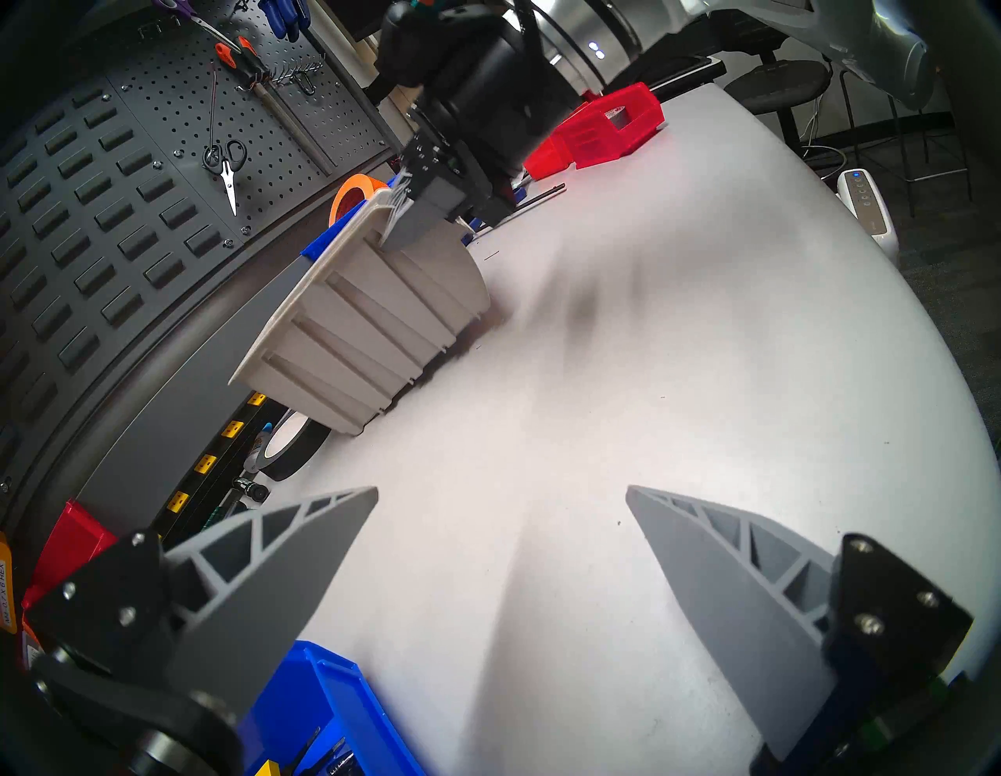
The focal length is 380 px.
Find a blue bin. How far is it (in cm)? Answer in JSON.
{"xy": [342, 693], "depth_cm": 13.8}
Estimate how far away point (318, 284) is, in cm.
27.4
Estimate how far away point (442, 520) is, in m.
0.222
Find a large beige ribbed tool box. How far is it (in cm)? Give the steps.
Pixel: (363, 322)
Endpoints: (308, 271), (422, 371)
Apparent size = sqrt((422 - 308)^2 + (371 - 271)^2) = 152 px
Actual size ≈ 12.8 cm
Depth = focal length * actual size / apparent size = 380 * 12.8 / 152 = 32.0 cm
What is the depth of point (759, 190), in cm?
27.3
